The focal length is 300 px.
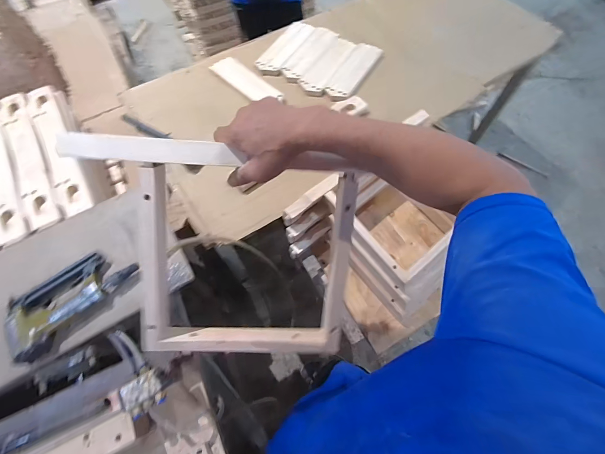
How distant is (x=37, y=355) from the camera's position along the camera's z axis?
1.833 feet

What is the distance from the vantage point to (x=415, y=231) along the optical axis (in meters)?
0.826

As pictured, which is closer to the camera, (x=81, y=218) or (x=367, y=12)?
(x=81, y=218)

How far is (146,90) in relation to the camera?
101.2 cm

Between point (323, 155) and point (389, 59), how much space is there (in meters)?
0.910

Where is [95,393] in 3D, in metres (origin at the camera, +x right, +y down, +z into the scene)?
(-0.409, 0.328, 0.588)

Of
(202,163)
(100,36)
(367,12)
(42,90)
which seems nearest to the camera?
(202,163)

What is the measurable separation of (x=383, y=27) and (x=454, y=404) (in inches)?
47.69

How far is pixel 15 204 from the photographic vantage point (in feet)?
2.366

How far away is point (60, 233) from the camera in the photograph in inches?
27.50

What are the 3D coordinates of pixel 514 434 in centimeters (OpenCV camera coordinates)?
(12.7, 12.5, 17.8)

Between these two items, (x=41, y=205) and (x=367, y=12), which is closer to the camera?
(x=41, y=205)

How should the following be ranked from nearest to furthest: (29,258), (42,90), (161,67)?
(29,258) < (42,90) < (161,67)

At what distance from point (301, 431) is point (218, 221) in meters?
0.532

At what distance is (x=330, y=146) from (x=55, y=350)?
25.98 inches

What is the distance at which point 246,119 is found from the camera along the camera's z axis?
36.8cm

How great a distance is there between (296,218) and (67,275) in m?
0.496

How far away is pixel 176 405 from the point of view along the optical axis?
0.657 metres

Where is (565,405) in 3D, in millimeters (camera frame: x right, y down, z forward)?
(153, 104, 173)

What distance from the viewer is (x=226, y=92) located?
39.71 inches

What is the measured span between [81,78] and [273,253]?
44.93 inches

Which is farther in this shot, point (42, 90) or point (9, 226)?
point (42, 90)

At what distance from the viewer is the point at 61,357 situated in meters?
0.601
